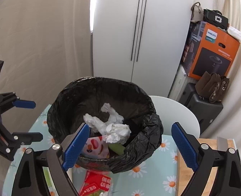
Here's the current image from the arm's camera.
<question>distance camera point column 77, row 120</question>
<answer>Approx. 13.6 in</answer>
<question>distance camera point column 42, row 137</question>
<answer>Approx. 5.4 in</answer>
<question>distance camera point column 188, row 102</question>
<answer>Approx. 33.0 in</answer>
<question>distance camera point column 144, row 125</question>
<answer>Approx. 8.2 in</answer>
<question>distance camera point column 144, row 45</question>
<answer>Approx. 40.0 in</answer>
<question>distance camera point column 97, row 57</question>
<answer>Approx. 49.0 in</answer>
